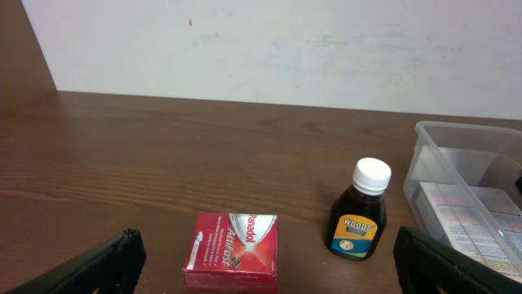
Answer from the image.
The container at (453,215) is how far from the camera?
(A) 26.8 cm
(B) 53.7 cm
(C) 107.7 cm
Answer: (A) 26.8 cm
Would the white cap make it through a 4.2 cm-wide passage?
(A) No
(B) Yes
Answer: (B) Yes
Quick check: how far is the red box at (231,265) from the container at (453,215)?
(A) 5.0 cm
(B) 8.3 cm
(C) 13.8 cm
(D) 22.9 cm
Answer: (D) 22.9 cm
